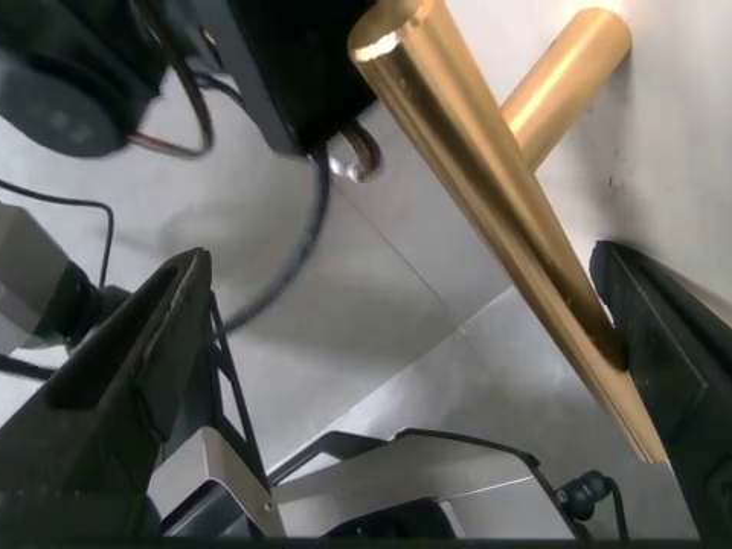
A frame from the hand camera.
### distance from camera to point (400, 415)?
0.891 metres.

### Can you tell how far point (240, 182) is from the camera?
0.621 metres or so.

### Estimate depth: point (95, 186).
Looks like 0.588 metres.

### How far is point (400, 415) from point (240, 182)?
About 0.506 metres, straight-line.

### Can you tell me whether point (389, 272) or point (430, 507) is closer to the camera?
Going with point (430, 507).

### What's the z-distance of point (60, 328) from the camera?
Estimated at 0.439 metres.

### Range to point (96, 302)?
Estimated at 0.472 metres.

### Kindly provide the distance between point (96, 302) and point (430, 507).
About 0.390 metres, straight-line.

